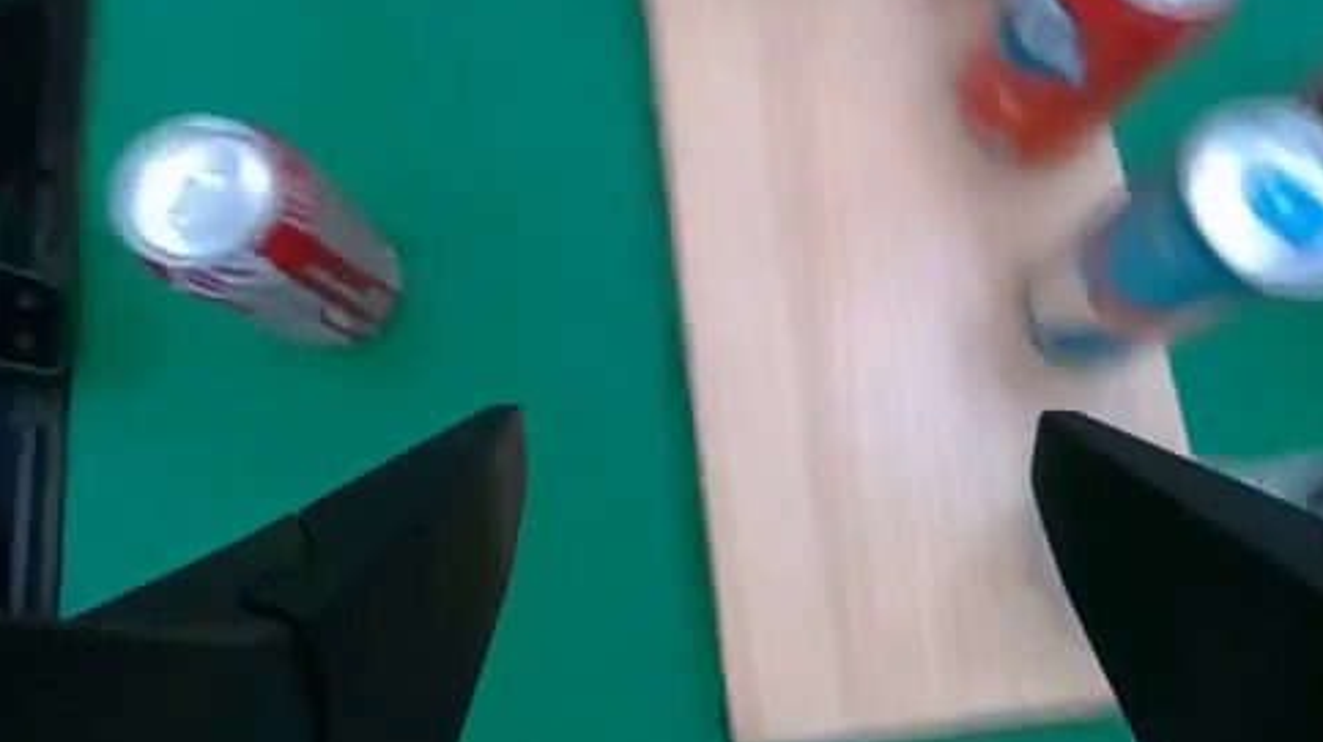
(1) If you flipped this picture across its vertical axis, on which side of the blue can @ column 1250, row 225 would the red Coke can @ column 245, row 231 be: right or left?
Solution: right
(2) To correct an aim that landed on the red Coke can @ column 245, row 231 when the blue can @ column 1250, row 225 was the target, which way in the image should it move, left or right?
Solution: right
